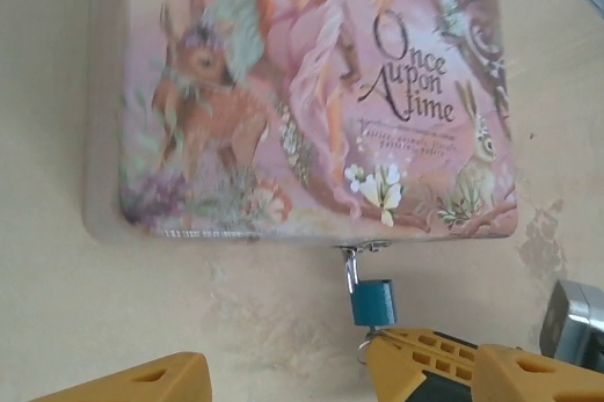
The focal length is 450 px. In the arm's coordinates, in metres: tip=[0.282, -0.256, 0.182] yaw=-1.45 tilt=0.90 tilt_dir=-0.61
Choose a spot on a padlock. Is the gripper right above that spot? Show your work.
Padlock: at (373, 302)
Where the gripper would land: (115, 316)
Offset right in the picture ~ 0.122 m
Offset up in the picture ~ 0.006 m
Picture right, in the arm's axes = (cos(yaw), sin(yaw)) = (cos(-1.45), sin(-1.45)) = (0.121, -0.993)
Picture up, in the arm's axes = (-sin(yaw), cos(yaw)) = (0.993, 0.121)
Move = offset right * picture right + offset up * picture up = 0.122 * (0.121, -0.993) + 0.006 * (0.993, 0.121) = (0.021, -0.120) m
New position = tip + move = (0.282, -0.256) + (0.021, -0.120) = (0.303, -0.376) m
Distance to move = sqrt(0.021**2 + (-0.120)**2) = 0.122 m
Lined up (within 0.02 m)? 0.122 >= 0.02, so no
